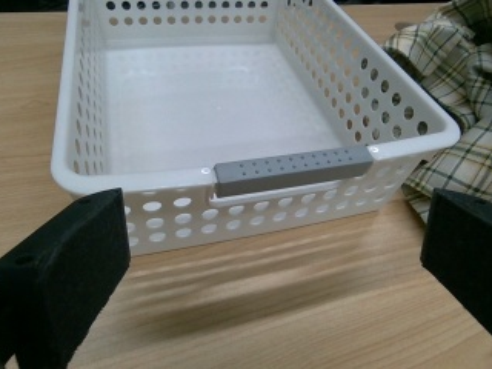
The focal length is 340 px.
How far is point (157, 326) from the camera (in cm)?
18.1
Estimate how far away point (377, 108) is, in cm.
24.4
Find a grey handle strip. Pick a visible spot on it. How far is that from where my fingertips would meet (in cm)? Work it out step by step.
Where the fingertips would meet: pixel (270, 206), depth ≈ 11.4 cm
Grey handle strip: pixel (292, 168), depth ≈ 15.3 cm
Ahead = object depth − fingertip depth = 15.3 − 11.4 = 3.9 cm
Right of the fingertips ≈ 1.4 cm
Down from the fingertips ≈ -1.5 cm
Straight-line distance = √(ahead² + right² + down²) = √(3.9² + 1.4² + (-1.5)²) = 4.4 cm
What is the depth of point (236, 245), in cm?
21.9
